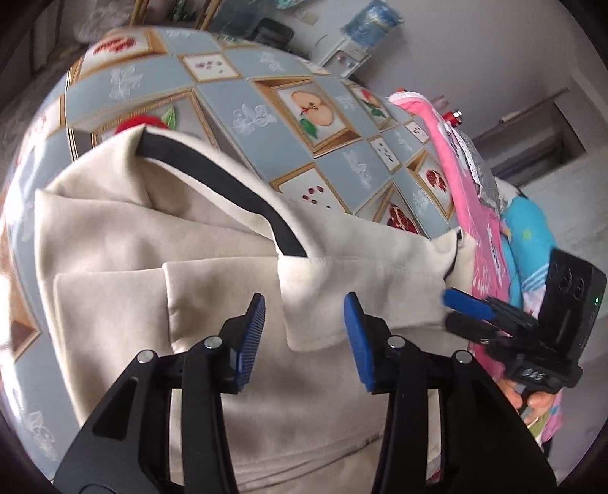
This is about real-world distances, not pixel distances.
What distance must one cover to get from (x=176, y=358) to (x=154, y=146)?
12.2 cm

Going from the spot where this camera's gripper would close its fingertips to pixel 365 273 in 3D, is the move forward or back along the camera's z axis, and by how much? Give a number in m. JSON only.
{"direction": "forward", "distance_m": 0.034}

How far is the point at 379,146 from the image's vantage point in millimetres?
346

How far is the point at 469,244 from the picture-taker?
1.019 ft

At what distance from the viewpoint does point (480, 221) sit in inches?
21.17

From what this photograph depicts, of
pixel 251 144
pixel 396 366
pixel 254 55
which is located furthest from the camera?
pixel 254 55

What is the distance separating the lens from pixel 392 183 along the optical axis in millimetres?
325

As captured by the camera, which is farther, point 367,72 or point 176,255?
point 367,72

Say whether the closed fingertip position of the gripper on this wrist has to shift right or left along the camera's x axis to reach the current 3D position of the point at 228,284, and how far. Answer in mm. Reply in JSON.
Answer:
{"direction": "left", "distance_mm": 43}

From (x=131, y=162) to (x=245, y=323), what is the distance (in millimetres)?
118

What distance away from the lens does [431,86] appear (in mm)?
1606

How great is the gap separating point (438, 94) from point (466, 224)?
209.8cm

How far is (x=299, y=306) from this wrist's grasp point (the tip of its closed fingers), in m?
0.006

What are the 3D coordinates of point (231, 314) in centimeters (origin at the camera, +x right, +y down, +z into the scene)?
(-4.4, 4.3, 12.8)

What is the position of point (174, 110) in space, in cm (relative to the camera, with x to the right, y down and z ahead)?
(-11.7, -11.7, 16.1)

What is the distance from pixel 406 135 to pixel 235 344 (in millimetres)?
511

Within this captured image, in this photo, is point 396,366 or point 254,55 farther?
point 254,55

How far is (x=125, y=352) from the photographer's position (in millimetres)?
80

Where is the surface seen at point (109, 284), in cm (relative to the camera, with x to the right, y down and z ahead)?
(-9.7, 2.1, 8.4)

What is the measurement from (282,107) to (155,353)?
0.877 ft

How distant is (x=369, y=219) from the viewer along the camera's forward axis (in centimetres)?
25.8

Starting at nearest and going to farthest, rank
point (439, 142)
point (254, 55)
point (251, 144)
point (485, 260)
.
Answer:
1. point (251, 144)
2. point (254, 55)
3. point (485, 260)
4. point (439, 142)

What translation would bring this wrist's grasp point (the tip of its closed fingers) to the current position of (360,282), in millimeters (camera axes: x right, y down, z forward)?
(39, -6, 31)

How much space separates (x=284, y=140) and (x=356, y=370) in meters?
0.23

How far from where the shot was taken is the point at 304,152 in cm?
23.4

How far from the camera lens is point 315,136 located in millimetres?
256

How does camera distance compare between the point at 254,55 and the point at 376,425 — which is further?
the point at 254,55
